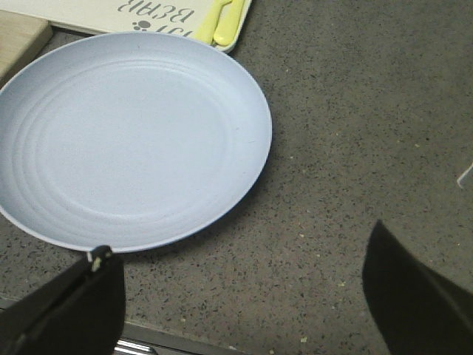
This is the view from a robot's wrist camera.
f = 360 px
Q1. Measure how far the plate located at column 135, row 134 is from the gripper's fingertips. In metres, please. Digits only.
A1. 0.230

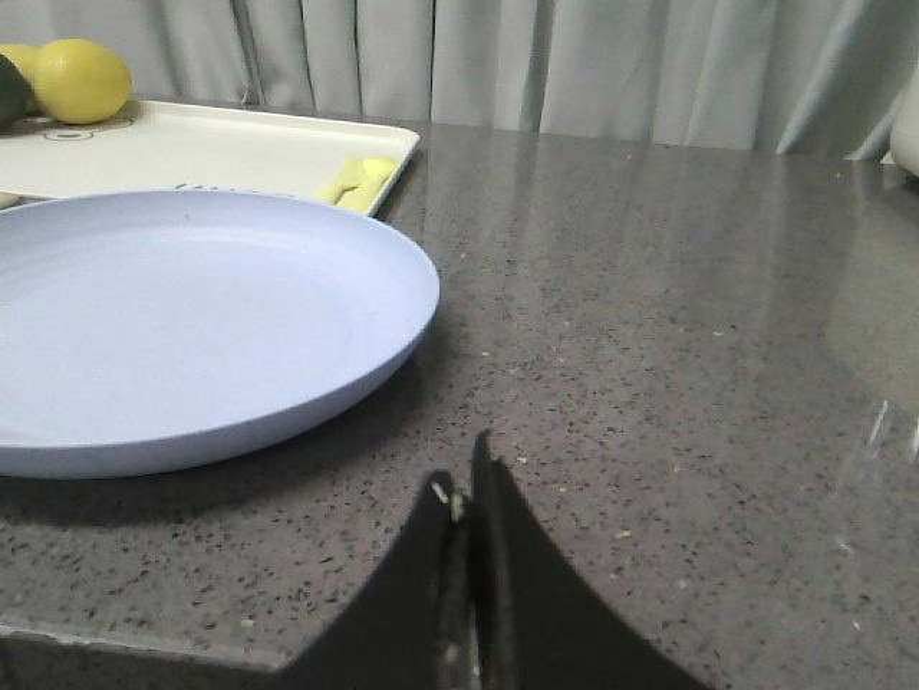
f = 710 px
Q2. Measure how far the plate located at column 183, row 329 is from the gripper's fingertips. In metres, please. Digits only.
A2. 0.229

